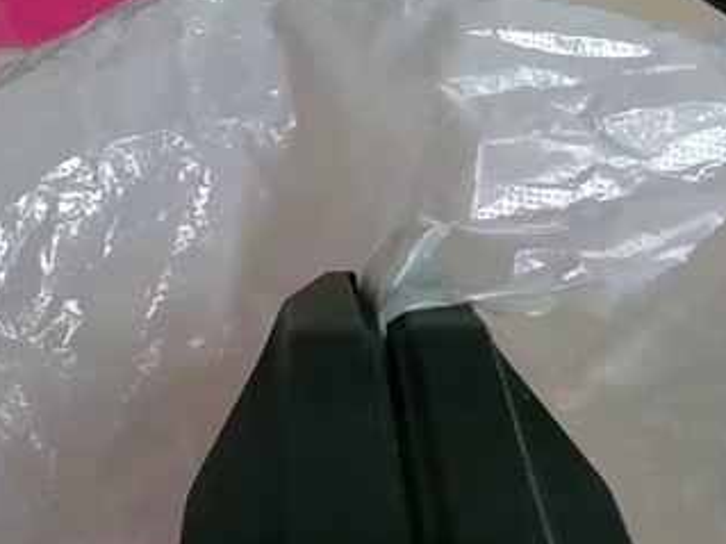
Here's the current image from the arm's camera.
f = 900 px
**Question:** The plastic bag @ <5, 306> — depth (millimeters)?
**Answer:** 108mm.

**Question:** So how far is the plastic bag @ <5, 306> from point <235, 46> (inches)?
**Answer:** 2in.

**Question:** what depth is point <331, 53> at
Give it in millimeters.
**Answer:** 115mm.

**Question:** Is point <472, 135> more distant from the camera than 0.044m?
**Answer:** Yes.

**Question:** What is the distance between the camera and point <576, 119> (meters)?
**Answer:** 0.10m.

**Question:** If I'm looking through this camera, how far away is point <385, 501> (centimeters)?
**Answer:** 6cm.

